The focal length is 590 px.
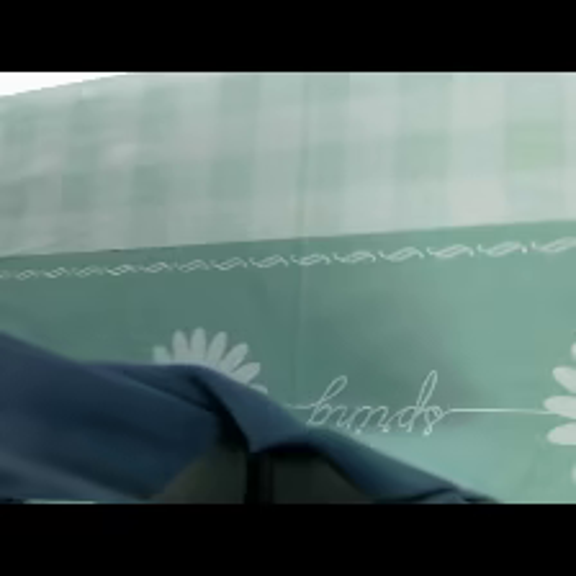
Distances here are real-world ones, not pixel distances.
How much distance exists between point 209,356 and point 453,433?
202mm

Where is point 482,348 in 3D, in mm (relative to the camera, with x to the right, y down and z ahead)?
(169, 21, 429)

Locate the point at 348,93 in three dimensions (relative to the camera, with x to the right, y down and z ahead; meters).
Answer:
(0.085, -0.197, 0.513)

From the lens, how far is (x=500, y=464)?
404 millimetres

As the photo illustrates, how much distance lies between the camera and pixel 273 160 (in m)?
0.523

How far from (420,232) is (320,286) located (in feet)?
0.293

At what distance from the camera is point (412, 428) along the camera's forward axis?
43.0cm

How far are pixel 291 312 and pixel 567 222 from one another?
0.702ft

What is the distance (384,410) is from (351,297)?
9.3cm

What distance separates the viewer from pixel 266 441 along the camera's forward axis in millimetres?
173

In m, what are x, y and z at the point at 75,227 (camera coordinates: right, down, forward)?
(-0.170, -0.091, 0.577)

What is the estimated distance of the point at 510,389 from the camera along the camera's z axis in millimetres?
415

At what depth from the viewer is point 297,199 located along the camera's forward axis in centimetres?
50.8

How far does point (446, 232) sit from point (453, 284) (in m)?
0.042

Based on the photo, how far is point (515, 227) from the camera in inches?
17.43

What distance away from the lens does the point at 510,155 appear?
458mm

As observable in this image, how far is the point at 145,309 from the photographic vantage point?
53.1cm

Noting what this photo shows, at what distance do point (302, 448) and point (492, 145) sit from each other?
38.9cm
